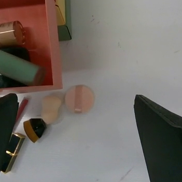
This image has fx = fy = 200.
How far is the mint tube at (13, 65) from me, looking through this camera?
26.7 centimetres
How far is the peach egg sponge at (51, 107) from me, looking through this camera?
40.8 centimetres
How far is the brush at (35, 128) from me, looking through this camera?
40.2 centimetres
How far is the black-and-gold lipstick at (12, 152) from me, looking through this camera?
39.9 centimetres
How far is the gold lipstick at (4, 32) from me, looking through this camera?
28.8 centimetres
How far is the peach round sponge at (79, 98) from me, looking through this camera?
42.1 centimetres
